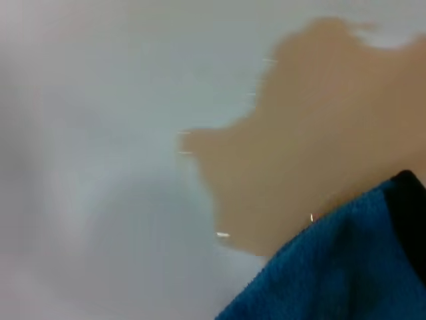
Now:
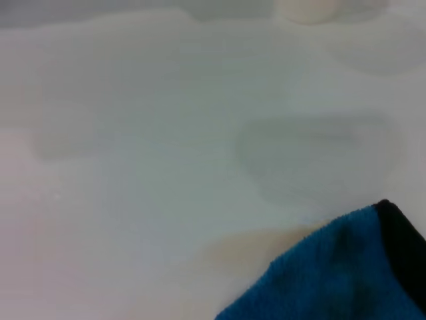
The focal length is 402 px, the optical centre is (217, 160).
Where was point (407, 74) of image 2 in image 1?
out of view
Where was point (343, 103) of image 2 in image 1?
out of view
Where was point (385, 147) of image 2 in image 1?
out of view
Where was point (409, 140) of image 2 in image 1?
out of view
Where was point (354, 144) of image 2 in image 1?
out of view
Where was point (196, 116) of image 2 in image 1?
out of view
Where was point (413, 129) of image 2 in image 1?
out of view
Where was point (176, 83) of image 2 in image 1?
out of view
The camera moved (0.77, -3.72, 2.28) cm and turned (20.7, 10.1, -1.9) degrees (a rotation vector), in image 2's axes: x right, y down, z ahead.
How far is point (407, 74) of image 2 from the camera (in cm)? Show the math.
In image 1: out of view, so can't triangulate
Depth by eye ≈ 25.6 cm
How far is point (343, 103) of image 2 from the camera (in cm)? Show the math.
In image 1: out of view, so can't triangulate
Depth by eye ≈ 24.3 cm
